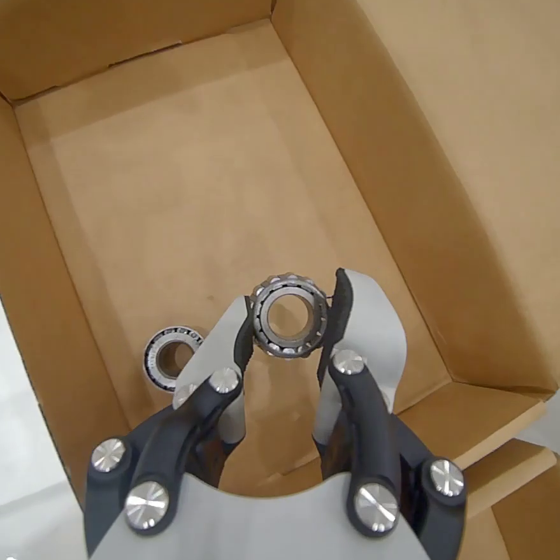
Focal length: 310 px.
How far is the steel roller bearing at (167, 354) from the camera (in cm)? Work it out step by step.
True size ≈ 3.5 cm
Endpoints: (152, 382), (184, 326)
Apparent size = √((184 − 152)² + (382 − 326)²) = 64 px
Depth = focal length × true size / apparent size = 310 × 3.5 / 64 = 17.0 cm
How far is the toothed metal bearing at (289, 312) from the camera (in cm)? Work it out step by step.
True size ≈ 3.4 cm
Endpoints: (287, 273), (293, 357)
Apparent size = √((293 − 287)² + (357 − 273)²) = 84 px
Depth = focal length × true size / apparent size = 310 × 3.4 / 84 = 12.5 cm
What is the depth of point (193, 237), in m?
0.196
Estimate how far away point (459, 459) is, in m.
0.129
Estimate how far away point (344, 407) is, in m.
0.080
